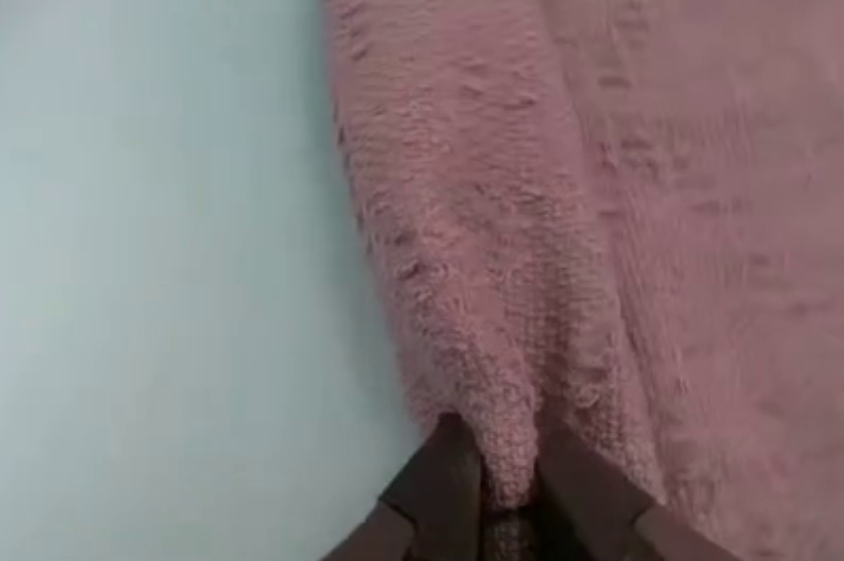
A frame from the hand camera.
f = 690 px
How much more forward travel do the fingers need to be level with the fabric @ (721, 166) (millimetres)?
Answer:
That'd be 50 mm.
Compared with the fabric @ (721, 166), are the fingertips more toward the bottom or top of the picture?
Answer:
The fingertips are closer to the bottom edge than the fabric @ (721, 166).
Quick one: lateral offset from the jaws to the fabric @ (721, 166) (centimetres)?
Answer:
For the fabric @ (721, 166): 5.3 cm right.
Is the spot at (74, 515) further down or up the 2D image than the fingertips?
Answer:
The spot at (74, 515) is further down in the 2D image.
